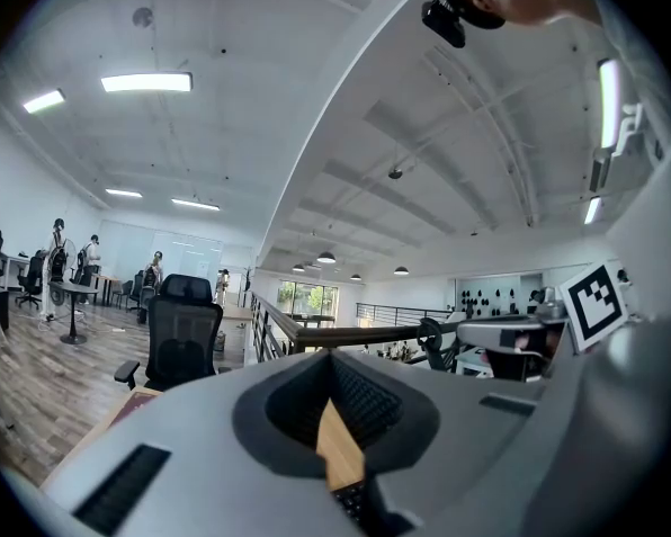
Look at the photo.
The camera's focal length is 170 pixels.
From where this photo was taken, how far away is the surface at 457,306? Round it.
5.35 m, roughly.
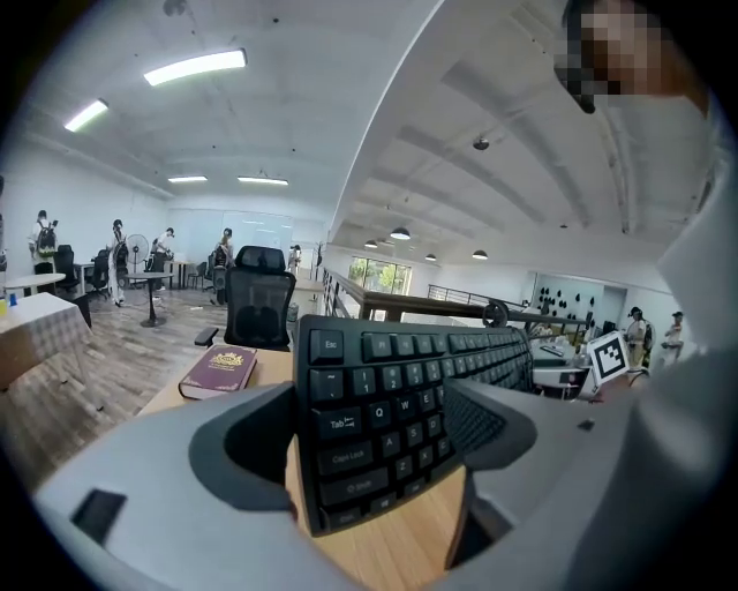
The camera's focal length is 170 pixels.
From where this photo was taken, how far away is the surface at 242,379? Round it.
0.35 m, roughly.
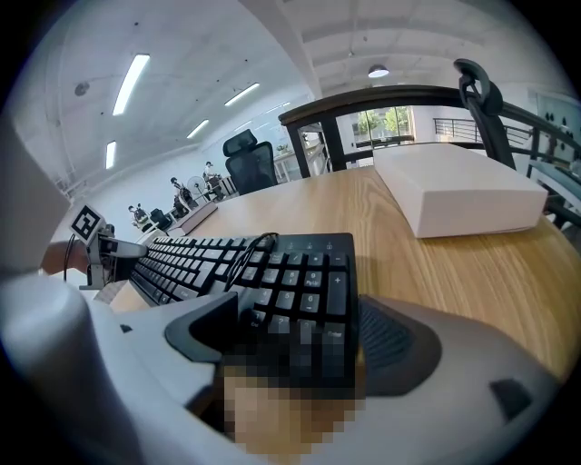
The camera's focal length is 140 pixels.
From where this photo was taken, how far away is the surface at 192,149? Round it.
4.40 m, roughly.
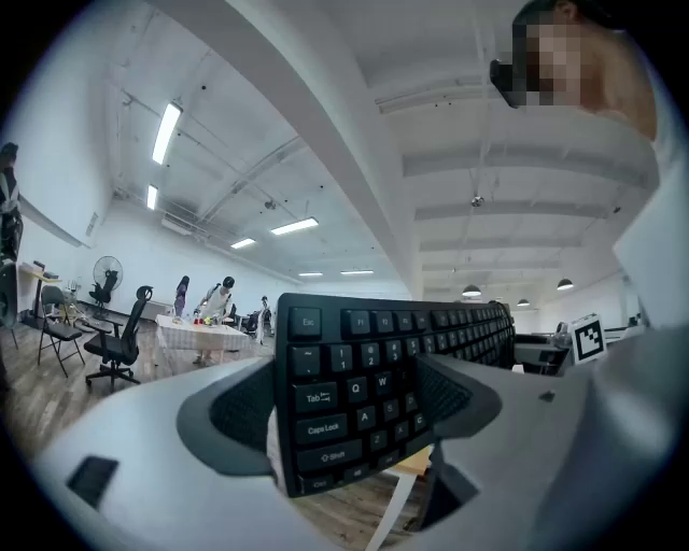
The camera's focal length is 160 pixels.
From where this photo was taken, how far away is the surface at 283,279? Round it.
7.09 m, roughly.
